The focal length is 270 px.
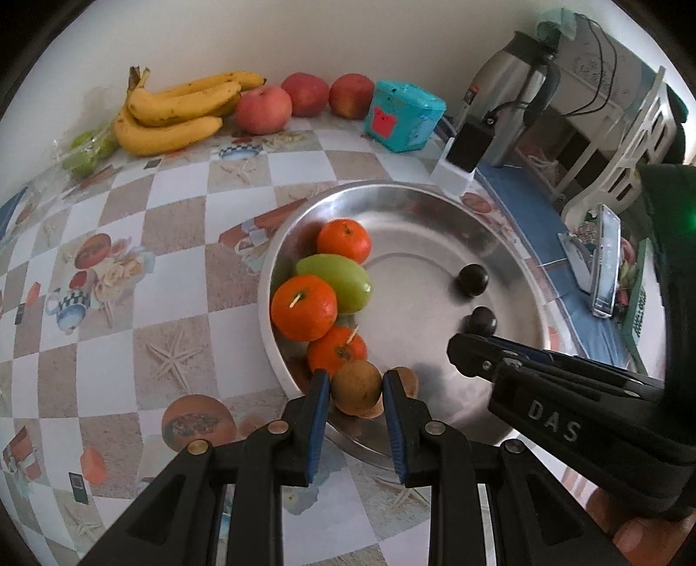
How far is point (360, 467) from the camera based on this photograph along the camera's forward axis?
0.15 metres

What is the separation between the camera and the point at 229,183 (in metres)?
0.23

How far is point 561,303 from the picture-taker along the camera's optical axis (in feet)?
0.86

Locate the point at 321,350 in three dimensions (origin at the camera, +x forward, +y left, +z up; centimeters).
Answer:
(15.0, 1.7, -2.5)

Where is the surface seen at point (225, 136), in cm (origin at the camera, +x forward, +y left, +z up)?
(26.6, 16.3, 21.9)

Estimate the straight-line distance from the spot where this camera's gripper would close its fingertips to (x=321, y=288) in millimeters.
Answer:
49

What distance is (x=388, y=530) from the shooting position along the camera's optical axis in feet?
0.43

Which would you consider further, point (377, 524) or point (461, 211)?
point (461, 211)

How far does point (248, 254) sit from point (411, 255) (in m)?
0.14

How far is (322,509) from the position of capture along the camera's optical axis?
13.1 cm

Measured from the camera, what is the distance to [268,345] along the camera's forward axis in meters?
0.14

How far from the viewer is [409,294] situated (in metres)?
0.22

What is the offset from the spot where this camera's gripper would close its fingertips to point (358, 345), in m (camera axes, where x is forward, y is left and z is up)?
(0.026, -0.004, 0.011)

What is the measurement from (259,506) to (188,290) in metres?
0.17

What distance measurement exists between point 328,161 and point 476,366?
0.26m

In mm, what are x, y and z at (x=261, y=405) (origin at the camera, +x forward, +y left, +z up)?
(155, 58, -63)

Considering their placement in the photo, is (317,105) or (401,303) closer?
(401,303)

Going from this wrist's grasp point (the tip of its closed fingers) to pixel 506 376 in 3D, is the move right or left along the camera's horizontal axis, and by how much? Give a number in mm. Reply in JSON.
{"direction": "right", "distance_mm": 49}

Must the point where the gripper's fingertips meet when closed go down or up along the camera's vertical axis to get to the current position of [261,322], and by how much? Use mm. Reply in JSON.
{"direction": "up", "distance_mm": 25}

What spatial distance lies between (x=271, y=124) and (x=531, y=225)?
387 millimetres

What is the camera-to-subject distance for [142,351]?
147 mm

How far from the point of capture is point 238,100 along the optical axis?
250mm

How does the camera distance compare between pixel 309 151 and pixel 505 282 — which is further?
pixel 309 151

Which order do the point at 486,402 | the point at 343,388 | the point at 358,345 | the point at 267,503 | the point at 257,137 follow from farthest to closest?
1. the point at 257,137
2. the point at 486,402
3. the point at 358,345
4. the point at 343,388
5. the point at 267,503

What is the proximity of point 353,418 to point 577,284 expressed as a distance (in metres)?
0.38

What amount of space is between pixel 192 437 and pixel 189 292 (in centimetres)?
10.5

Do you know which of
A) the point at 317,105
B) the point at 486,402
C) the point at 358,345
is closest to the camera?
the point at 358,345
